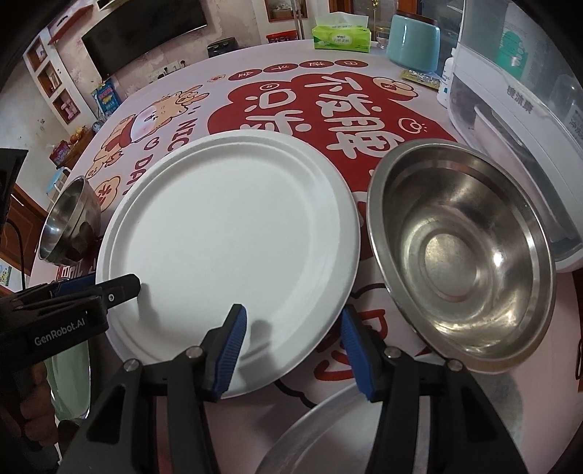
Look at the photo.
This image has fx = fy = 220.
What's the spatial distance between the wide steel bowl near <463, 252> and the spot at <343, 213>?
100 mm

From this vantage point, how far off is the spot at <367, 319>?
126 mm

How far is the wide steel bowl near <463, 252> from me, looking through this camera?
133 mm

